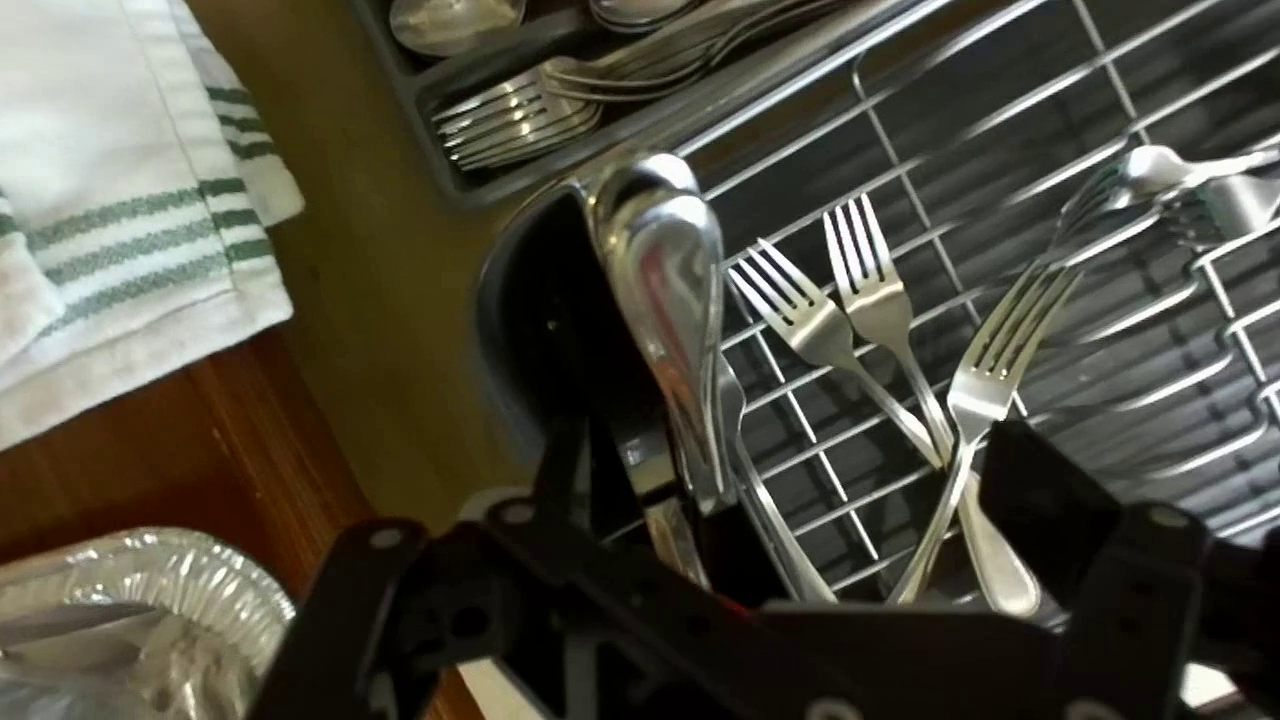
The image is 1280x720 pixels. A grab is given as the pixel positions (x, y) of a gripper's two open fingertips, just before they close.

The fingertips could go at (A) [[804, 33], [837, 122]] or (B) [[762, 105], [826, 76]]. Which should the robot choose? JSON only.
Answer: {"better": "A", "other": "finger_hits_object"}

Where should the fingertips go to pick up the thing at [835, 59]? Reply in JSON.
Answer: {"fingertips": [[782, 58], [805, 123]]}

